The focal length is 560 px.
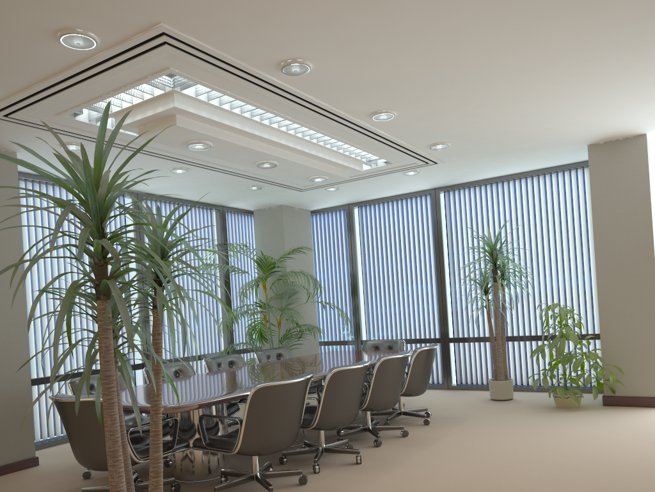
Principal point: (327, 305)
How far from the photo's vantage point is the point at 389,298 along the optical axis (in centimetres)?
915

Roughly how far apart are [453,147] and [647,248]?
243cm

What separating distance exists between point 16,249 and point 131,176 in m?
1.72

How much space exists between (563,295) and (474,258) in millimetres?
1376

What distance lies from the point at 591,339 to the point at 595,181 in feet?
6.92

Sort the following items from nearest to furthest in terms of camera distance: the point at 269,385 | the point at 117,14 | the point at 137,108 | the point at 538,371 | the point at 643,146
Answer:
the point at 117,14, the point at 269,385, the point at 137,108, the point at 643,146, the point at 538,371

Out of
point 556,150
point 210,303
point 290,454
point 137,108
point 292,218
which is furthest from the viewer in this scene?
point 292,218

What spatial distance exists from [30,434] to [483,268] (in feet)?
18.9

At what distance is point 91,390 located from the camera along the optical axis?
519 cm

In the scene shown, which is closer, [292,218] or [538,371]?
[538,371]

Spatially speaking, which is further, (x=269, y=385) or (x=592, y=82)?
(x=592, y=82)

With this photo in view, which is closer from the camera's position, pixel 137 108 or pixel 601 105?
pixel 137 108

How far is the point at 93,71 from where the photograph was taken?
3.80 metres

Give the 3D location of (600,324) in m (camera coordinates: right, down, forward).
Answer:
(3.18, 0.21, 6.57)

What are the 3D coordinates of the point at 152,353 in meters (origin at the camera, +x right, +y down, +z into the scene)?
(-0.64, 0.17, 2.08)

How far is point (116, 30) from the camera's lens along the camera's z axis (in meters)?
3.31

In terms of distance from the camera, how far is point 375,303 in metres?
9.29

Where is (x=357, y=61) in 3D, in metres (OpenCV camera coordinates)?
(0.21, -1.71, 3.94)

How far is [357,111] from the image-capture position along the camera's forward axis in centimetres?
494

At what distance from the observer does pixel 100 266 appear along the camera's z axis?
74.3 inches

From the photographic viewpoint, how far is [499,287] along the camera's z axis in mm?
6962

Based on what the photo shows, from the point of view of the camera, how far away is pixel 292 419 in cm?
412

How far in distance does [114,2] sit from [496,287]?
18.2 feet
